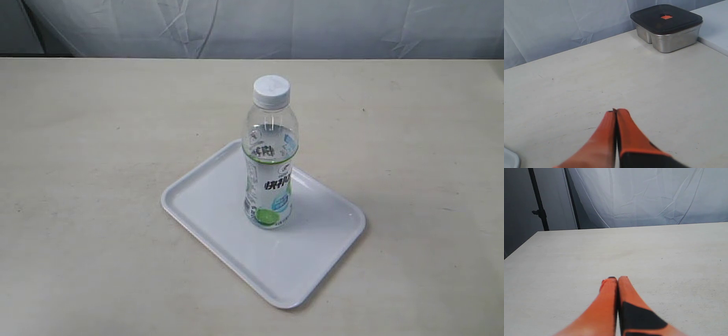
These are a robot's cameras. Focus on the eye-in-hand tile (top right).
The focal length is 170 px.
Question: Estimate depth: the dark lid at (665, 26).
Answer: 485 mm.

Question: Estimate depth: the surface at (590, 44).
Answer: 653 mm.

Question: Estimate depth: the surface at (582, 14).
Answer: 662 mm.

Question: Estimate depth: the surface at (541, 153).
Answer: 315 mm.

